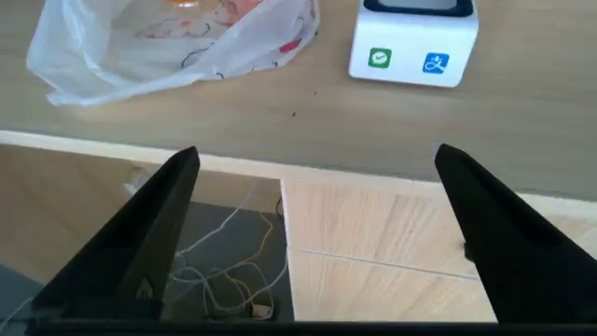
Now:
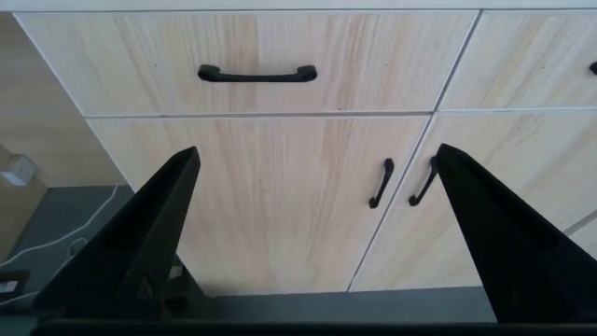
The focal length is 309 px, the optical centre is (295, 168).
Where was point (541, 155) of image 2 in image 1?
out of view
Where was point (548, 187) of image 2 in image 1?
out of view
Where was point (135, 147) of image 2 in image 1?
[329, 273]
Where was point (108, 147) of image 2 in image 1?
[301, 268]
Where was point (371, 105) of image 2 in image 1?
out of view
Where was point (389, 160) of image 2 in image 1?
out of view
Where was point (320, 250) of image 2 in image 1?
out of view
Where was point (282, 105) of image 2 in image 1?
hidden
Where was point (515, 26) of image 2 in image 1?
out of view
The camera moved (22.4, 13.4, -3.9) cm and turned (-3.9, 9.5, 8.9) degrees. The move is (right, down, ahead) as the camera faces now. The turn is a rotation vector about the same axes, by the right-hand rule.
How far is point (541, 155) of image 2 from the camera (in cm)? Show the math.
Match in image 1: out of view, so can't triangulate
Estimated depth ~ 54.4 cm
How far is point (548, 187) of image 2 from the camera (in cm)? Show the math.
Match in image 1: out of view, so can't triangulate
Estimated depth ~ 64.1 cm
